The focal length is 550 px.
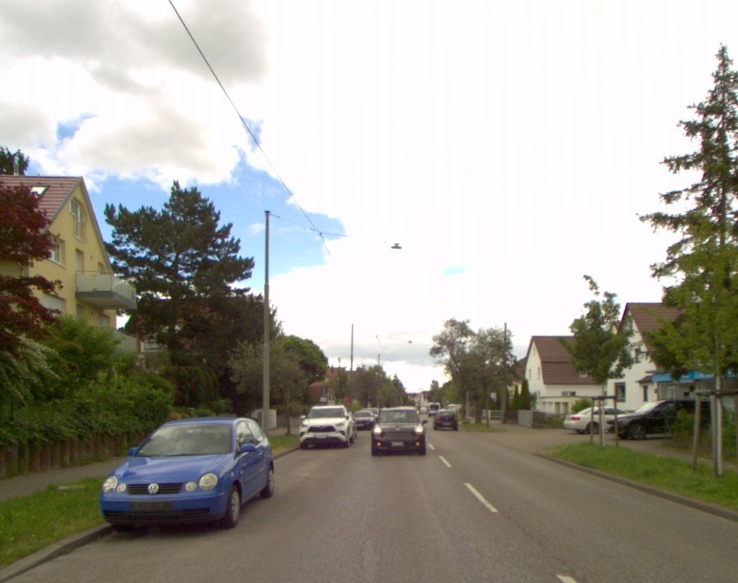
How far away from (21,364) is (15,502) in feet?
13.2

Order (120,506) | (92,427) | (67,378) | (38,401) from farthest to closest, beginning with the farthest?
1. (67,378)
2. (38,401)
3. (92,427)
4. (120,506)

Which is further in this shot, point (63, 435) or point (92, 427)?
point (92, 427)

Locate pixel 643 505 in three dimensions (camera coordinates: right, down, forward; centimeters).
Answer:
(489, 376, 922)

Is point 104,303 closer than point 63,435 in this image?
No

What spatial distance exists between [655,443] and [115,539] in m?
21.2

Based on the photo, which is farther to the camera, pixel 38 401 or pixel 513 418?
pixel 513 418

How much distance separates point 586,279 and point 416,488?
9745 millimetres

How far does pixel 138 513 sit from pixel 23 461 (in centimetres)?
762

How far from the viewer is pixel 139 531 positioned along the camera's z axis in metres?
6.07

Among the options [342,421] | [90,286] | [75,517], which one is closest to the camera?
[75,517]

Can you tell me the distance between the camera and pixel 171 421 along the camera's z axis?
19770 mm

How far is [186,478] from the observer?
667cm

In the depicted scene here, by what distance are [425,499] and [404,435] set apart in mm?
8425

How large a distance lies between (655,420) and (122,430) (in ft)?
65.7

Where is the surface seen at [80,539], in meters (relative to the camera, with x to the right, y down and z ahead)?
(-3.66, 3.10, 6.48)

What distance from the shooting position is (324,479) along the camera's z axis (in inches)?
483

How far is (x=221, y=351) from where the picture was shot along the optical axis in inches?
1400

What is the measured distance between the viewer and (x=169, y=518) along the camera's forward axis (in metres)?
6.01

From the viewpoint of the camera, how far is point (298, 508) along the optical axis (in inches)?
340

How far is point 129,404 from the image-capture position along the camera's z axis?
17018mm

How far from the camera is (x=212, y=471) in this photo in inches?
273

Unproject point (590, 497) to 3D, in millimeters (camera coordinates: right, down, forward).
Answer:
(4194, 3862, 9810)
